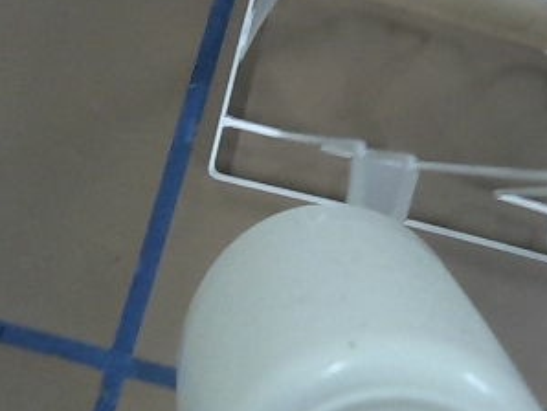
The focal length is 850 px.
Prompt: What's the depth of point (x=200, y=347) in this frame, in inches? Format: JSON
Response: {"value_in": 6.4}

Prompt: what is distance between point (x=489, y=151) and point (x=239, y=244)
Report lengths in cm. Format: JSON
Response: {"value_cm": 25.4}

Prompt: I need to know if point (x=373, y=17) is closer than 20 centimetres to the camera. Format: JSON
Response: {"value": false}

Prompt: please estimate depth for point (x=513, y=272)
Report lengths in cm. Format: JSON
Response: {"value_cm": 42.1}

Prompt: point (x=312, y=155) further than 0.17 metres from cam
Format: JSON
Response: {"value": true}

